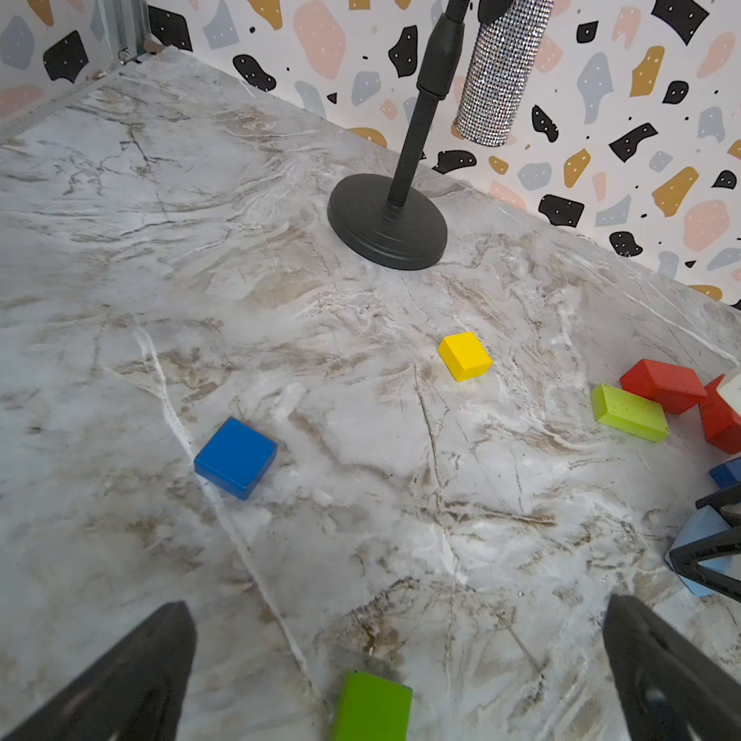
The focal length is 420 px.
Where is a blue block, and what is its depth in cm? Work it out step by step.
Position in the image: (234, 459)
Edge pixels: (209, 441), (262, 474)
Size in pixels = sqrt((262 - 209)**2 + (474 - 441)**2) = 62 px
Actual size ~ 3.2 cm
Depth = focal length * actual size / size in pixels = 420 * 3.2 / 62 = 21.7 cm
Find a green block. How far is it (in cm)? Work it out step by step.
Position in the image: (625, 410)
Edge pixels: (592, 399), (668, 426)
Size in pixels = sqrt((668 - 592)**2 + (426 - 399)**2) = 81 px
Actual size ~ 6.7 cm
Depth = focal length * actual size / size in pixels = 420 * 6.7 / 81 = 34.7 cm
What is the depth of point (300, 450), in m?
0.246
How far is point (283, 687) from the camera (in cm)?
18.3
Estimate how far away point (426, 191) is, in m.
0.458
